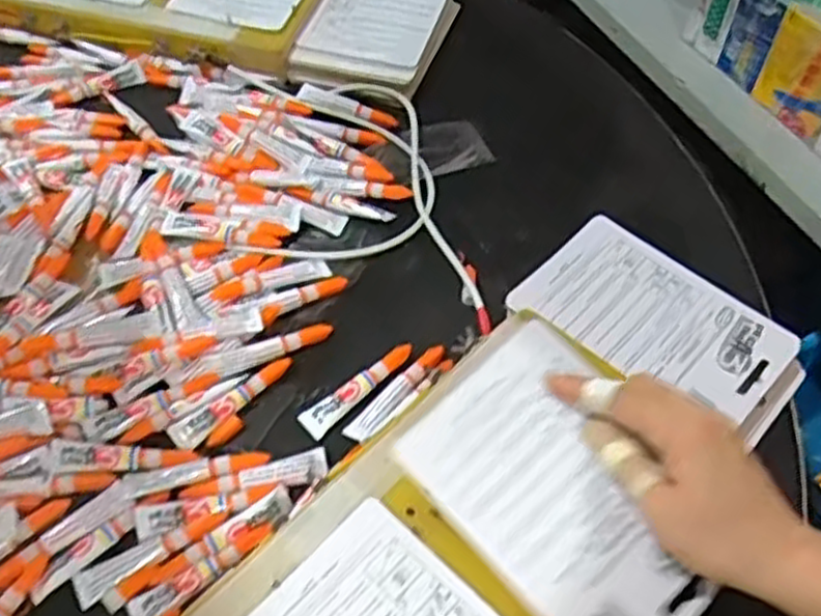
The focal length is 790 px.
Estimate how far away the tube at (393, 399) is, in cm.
51.3
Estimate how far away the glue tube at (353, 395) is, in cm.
51.9
